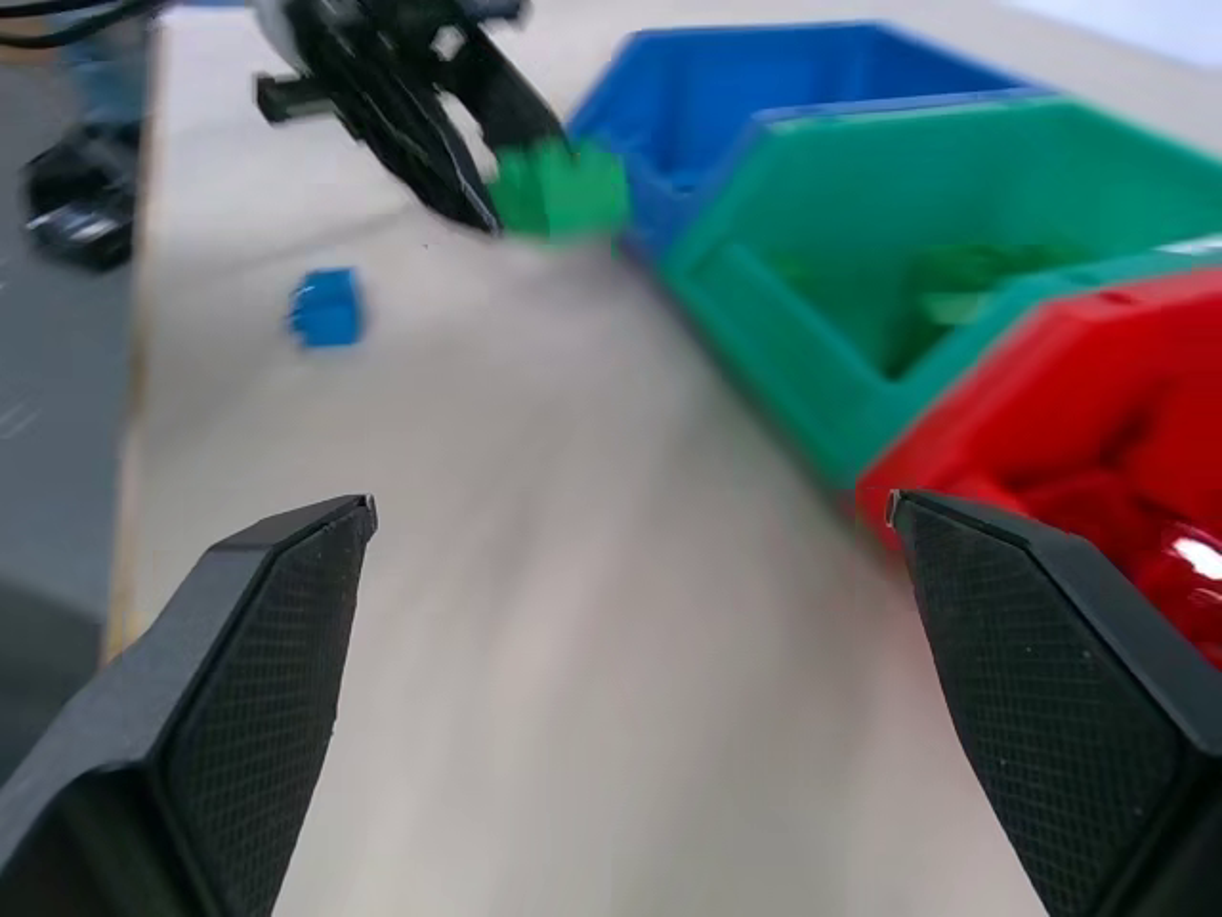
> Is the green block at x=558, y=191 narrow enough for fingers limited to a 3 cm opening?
No
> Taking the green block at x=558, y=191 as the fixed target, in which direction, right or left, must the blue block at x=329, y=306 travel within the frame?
Right
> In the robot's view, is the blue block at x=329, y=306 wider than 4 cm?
No
